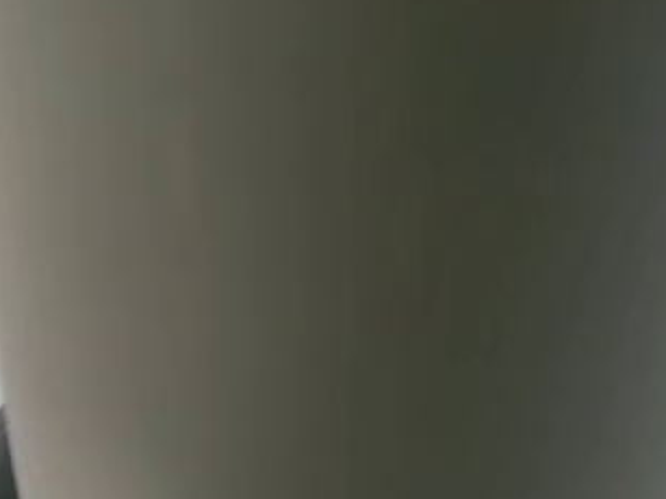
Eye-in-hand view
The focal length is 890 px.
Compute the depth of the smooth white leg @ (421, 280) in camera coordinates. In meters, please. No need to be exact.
0.05 meters
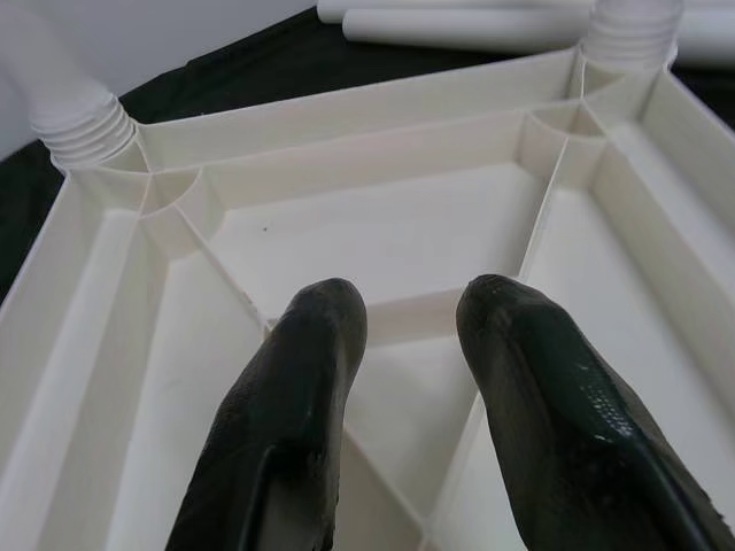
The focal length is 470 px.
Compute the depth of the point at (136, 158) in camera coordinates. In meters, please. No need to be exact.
0.23 meters
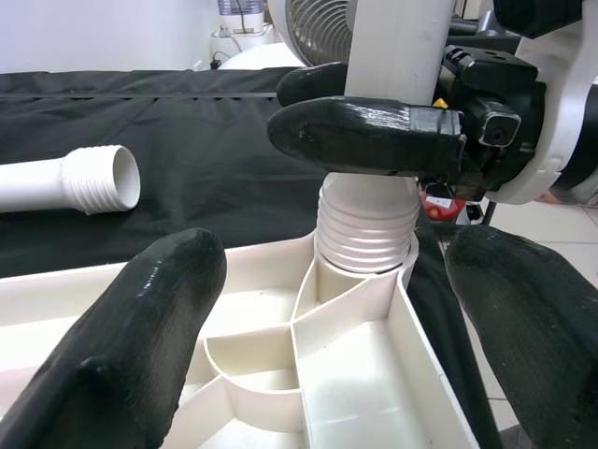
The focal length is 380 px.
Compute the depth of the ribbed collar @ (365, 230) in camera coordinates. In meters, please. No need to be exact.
0.18 meters
